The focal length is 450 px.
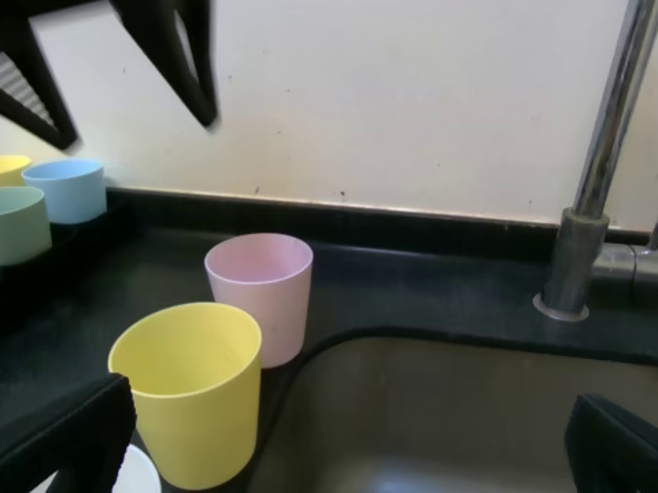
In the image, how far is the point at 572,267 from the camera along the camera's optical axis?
0.37 meters

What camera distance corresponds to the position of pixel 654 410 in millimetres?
324

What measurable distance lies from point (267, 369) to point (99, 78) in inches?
14.94

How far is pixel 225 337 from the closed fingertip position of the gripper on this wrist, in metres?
0.19

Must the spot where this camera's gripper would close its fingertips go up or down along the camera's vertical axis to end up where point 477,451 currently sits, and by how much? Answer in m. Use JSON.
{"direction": "down", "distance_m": 0.101}

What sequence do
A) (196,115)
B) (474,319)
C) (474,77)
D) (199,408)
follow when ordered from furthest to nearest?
(474,77), (474,319), (196,115), (199,408)

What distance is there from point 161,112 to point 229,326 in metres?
0.33

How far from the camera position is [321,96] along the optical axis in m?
0.46

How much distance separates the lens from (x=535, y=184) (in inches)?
17.92

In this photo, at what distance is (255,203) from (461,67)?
257mm

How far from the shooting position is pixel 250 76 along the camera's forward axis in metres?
0.47

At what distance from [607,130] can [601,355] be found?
176 millimetres

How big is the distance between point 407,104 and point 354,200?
0.12 metres

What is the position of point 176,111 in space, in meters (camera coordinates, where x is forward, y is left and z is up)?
(0.499, 0.166, 0.148)

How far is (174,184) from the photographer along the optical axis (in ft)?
1.77

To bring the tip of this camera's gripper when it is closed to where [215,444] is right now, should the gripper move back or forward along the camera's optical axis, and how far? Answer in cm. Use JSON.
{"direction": "forward", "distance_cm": 13.4}

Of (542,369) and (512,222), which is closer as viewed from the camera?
(542,369)

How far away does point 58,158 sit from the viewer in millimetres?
555

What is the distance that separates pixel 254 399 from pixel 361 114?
0.32 metres

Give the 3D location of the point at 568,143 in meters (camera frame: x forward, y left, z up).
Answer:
(0.432, -0.236, 0.102)

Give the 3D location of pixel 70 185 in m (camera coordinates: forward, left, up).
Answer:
(0.472, 0.265, 0.063)

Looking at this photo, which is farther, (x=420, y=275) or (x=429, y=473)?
(x=420, y=275)

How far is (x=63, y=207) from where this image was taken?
1.555 feet

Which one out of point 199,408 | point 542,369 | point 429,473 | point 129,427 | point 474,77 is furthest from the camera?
point 474,77

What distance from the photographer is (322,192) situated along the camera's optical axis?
1.659 feet

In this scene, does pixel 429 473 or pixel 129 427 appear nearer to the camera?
pixel 129 427

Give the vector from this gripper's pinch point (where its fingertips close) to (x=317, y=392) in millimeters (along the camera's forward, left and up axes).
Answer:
(245, 13, -76)
